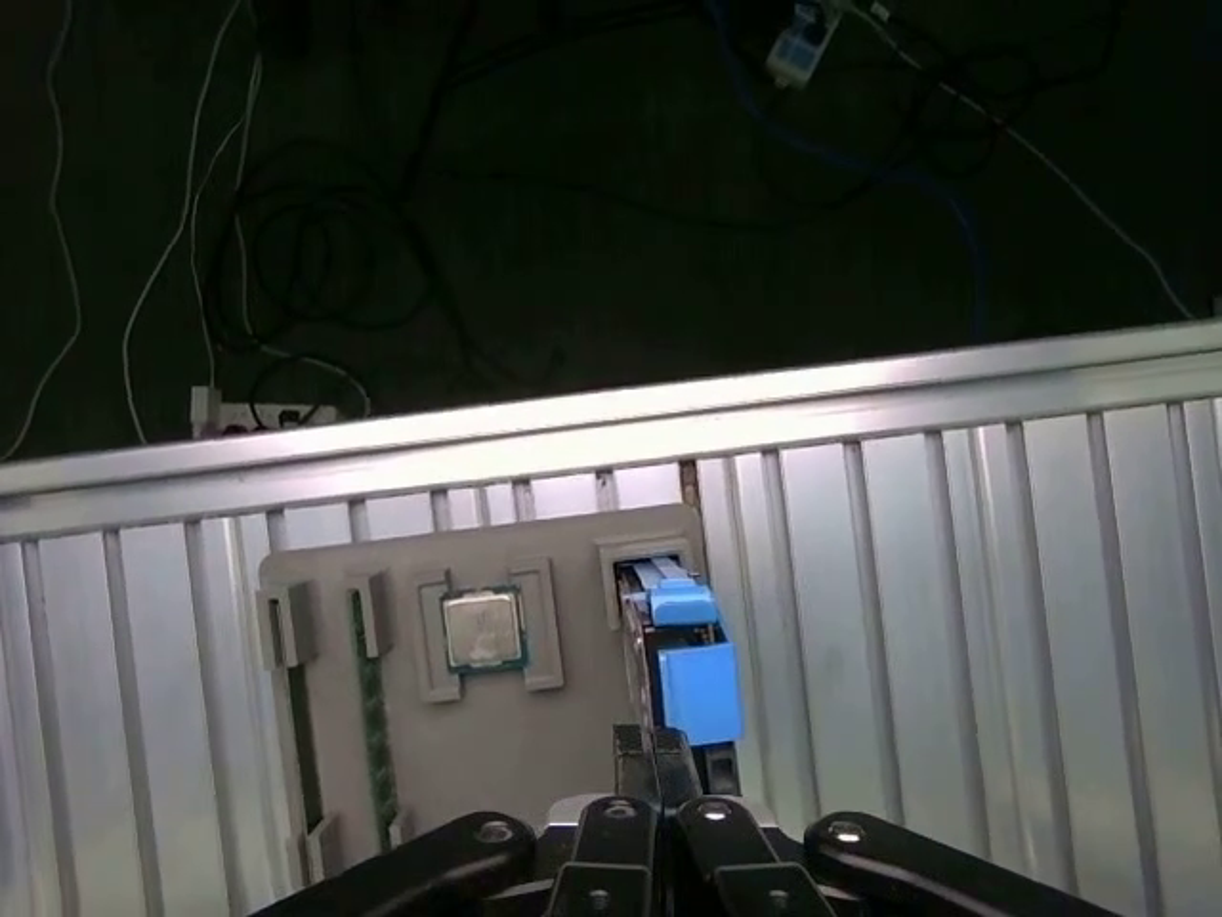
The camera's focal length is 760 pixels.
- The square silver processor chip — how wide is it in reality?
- In reality, the square silver processor chip is 3.4 cm wide.
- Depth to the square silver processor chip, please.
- In this image, the depth of the square silver processor chip is roughly 33.9 cm.
